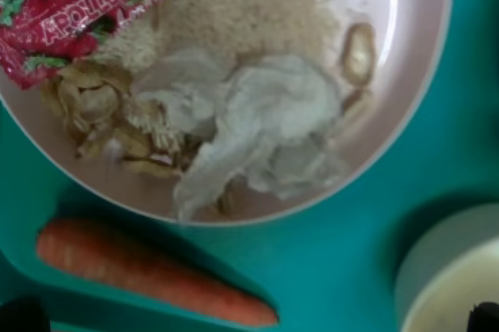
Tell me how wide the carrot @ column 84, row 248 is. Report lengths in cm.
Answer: roughly 2.1 cm
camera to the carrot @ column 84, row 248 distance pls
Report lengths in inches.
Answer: Roughly 7.9 in.
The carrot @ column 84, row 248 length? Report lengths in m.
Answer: I make the carrot @ column 84, row 248 about 0.125 m.
